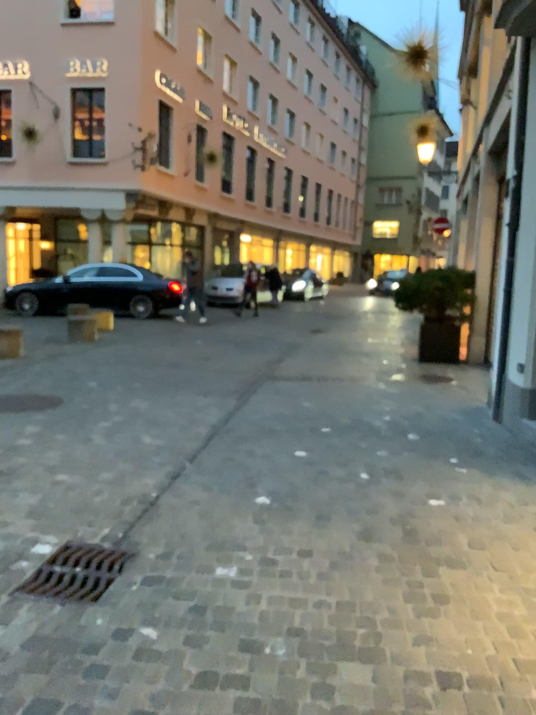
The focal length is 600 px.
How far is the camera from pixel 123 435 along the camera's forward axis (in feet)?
15.3

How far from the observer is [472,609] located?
238 cm

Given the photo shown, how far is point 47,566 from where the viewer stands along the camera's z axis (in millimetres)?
2701

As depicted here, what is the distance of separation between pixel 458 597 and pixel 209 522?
130cm

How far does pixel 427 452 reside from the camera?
172 inches

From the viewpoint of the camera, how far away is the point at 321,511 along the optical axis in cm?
332

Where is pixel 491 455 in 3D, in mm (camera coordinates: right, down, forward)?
(1610, 757, 4320)

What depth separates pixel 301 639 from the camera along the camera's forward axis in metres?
2.16

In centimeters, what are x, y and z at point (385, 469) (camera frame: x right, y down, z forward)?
(79, 79, 400)

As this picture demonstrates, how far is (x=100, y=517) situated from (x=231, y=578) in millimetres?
977

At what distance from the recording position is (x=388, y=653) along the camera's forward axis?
6.83ft

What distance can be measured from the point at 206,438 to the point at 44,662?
270 cm

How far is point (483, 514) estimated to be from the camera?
130 inches

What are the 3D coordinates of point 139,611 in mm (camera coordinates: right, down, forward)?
(-497, 1023, 2352)

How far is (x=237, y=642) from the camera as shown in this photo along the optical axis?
2145 millimetres

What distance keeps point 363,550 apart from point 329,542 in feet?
0.57

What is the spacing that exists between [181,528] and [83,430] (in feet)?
6.27
